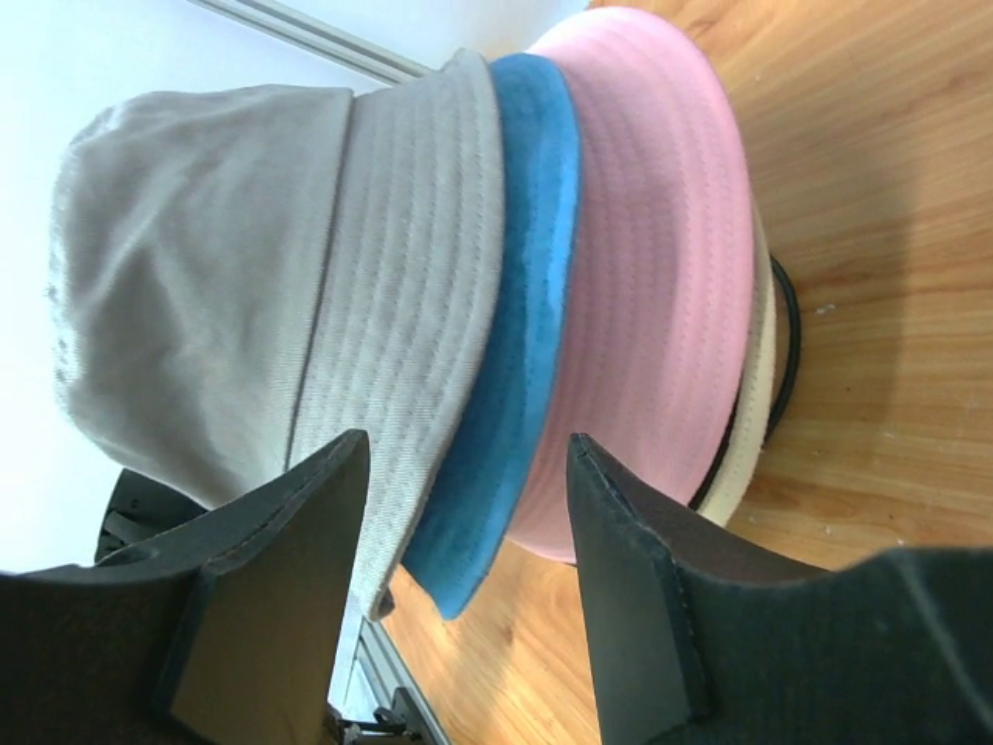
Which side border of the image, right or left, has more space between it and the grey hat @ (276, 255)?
Right.

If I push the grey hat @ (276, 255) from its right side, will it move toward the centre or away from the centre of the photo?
Away from the centre.

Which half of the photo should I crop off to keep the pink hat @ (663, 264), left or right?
Left.

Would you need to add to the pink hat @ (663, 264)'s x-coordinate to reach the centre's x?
No.

